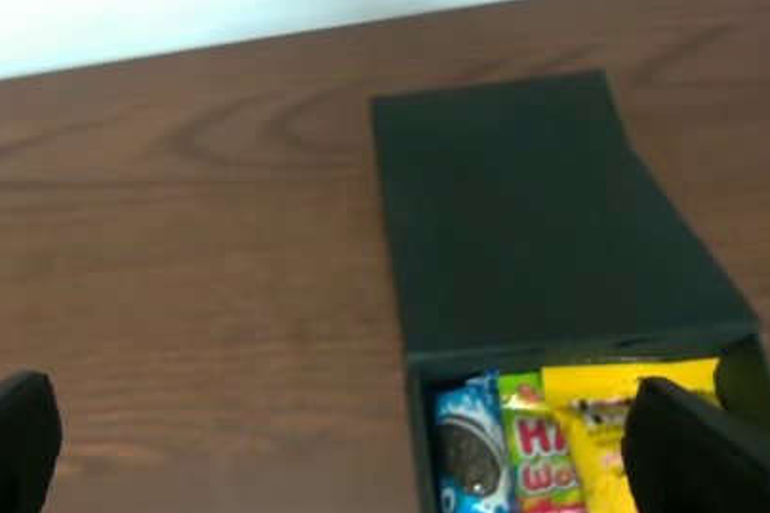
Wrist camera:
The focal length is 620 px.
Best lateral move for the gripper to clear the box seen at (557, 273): left.
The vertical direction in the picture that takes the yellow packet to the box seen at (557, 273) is up.
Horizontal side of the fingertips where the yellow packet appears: right
